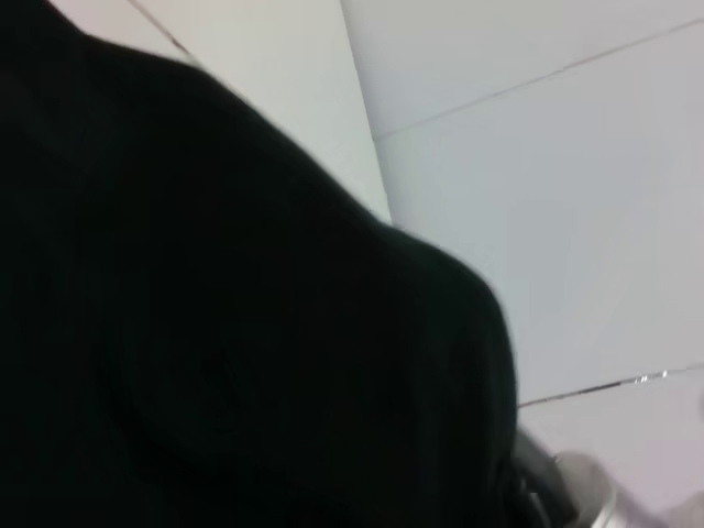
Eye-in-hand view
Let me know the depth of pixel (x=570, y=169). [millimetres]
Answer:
I'd say 714 millimetres.
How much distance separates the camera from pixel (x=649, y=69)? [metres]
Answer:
The camera is 0.702 metres from pixel (x=649, y=69).
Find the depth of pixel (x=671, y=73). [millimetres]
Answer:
That's 693 millimetres.
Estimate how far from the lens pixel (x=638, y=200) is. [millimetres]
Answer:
I'd estimate 682 millimetres.
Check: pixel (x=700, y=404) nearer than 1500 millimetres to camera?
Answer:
Yes
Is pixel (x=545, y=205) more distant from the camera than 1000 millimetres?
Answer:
No
